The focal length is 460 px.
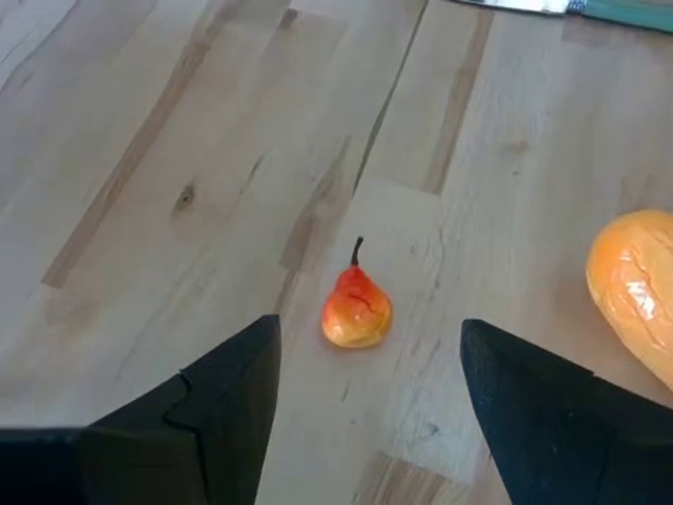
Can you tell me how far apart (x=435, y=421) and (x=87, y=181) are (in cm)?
21.6

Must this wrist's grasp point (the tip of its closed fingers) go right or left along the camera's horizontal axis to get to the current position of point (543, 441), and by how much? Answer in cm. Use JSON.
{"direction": "right", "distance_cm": 2.5}

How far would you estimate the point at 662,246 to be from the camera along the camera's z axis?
168mm

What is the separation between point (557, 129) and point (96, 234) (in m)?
0.255

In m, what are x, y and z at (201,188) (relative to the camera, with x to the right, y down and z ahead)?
(-0.072, -0.034, 0.242)

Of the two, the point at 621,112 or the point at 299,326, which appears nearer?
the point at 299,326

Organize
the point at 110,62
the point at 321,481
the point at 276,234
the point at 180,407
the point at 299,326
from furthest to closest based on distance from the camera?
the point at 110,62
the point at 276,234
the point at 299,326
the point at 321,481
the point at 180,407

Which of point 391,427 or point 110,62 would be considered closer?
point 391,427

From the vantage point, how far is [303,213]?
0.234 meters

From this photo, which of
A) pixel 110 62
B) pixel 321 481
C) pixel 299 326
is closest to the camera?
pixel 321 481

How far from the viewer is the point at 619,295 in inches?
6.96

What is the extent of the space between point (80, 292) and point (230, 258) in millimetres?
74

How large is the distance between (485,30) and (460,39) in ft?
0.062

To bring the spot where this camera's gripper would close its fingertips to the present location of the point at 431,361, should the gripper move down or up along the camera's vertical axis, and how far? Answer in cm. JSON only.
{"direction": "down", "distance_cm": 2.8}

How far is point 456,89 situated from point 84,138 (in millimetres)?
218

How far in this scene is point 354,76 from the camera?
274 mm

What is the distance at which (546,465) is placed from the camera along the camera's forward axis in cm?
7.2

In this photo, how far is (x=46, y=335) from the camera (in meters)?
0.209

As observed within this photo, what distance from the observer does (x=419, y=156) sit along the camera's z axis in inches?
9.78

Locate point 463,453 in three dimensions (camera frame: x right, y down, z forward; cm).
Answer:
(5.2, 8.2, 18.5)

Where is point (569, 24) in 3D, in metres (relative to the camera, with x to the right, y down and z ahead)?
(0.148, -0.145, 0.290)

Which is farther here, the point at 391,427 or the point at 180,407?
the point at 391,427

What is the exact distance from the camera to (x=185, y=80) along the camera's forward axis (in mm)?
275

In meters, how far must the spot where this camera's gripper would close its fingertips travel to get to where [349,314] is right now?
0.077

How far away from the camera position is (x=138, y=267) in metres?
0.223

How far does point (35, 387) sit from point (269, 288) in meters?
0.113

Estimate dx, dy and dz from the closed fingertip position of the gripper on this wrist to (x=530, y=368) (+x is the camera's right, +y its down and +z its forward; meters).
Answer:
(0.025, 0.000, -0.031)
